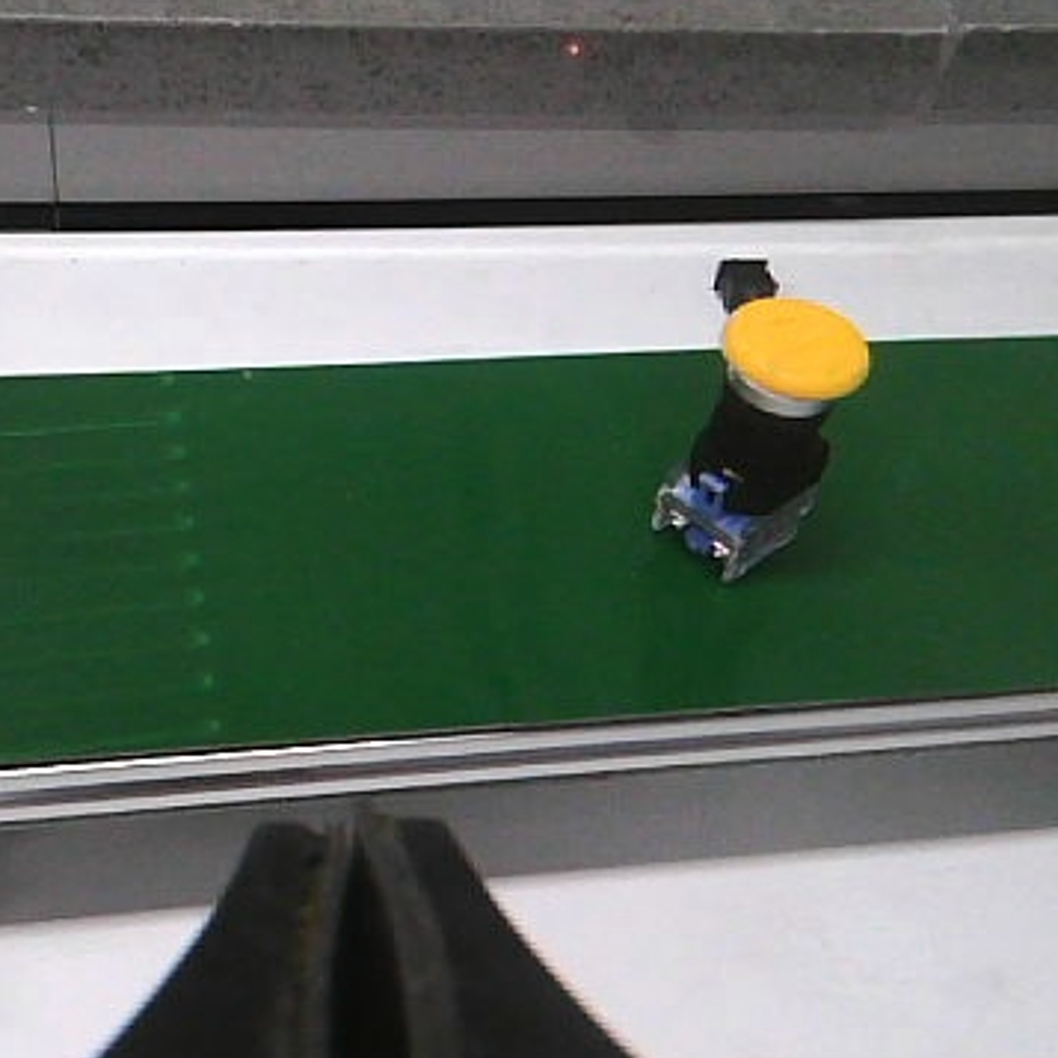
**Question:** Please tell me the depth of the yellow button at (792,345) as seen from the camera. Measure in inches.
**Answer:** 14 in.

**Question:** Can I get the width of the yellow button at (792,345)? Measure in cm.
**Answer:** 3 cm.

